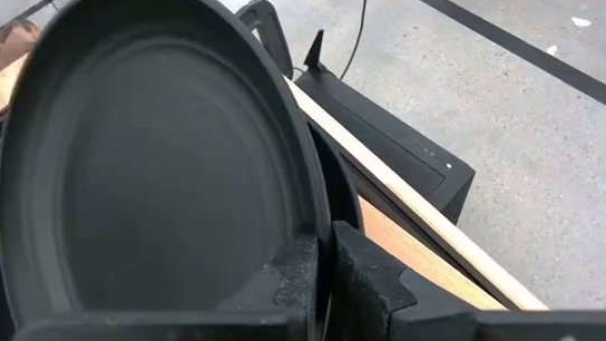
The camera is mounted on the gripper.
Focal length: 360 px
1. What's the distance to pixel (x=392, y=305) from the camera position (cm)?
Its depth is about 6.1 centimetres.
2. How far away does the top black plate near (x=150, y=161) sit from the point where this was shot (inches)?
5.9 inches.
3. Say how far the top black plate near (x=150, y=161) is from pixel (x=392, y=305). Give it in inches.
The distance is about 4.8 inches.
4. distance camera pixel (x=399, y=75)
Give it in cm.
Roughly 146.8 centimetres.
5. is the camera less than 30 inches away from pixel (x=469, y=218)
Nope.
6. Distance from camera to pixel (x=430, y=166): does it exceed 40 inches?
Nope.
